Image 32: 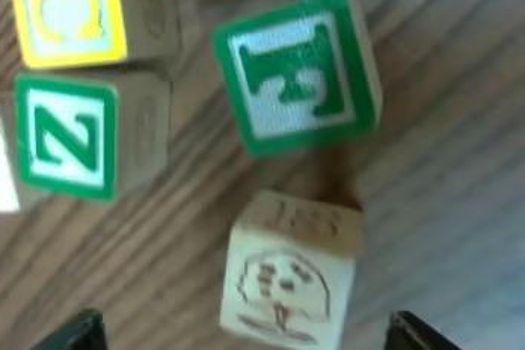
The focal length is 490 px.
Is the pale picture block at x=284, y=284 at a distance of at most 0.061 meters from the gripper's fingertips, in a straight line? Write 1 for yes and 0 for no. 1
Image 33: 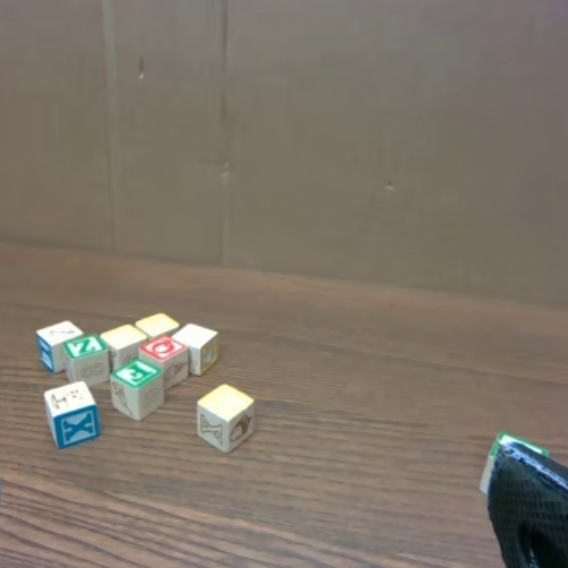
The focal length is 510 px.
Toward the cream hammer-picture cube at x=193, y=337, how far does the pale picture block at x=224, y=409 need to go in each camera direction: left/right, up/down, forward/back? left 0.030 meters; up 0.041 meters; forward 0.088 meters
